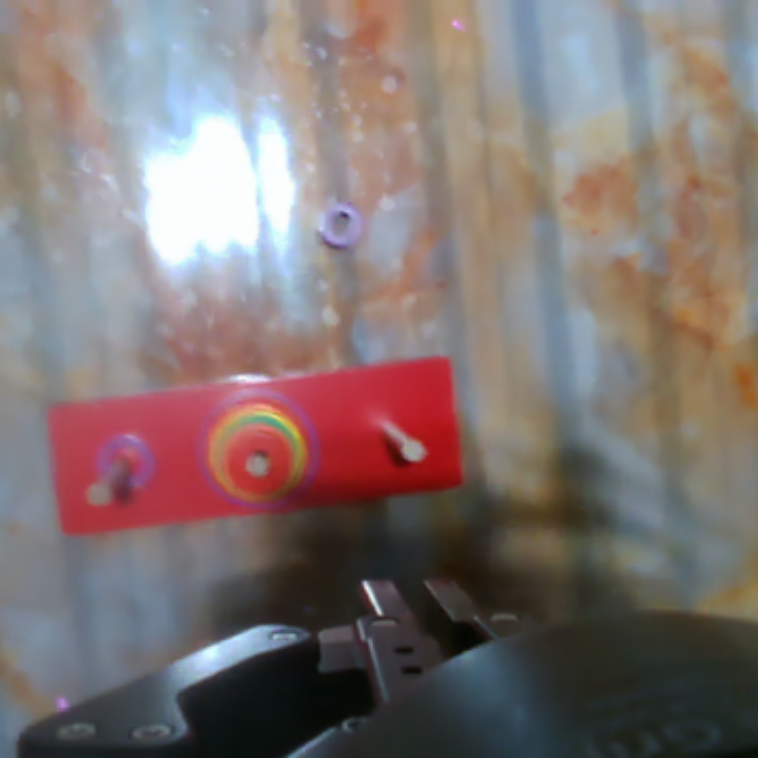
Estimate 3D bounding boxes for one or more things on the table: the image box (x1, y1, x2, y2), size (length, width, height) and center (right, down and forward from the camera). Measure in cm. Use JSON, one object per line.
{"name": "red peg board", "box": [48, 358, 463, 535], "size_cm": [17.8, 5.9, 6.4], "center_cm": [-5.2, 3.2, 39.3]}

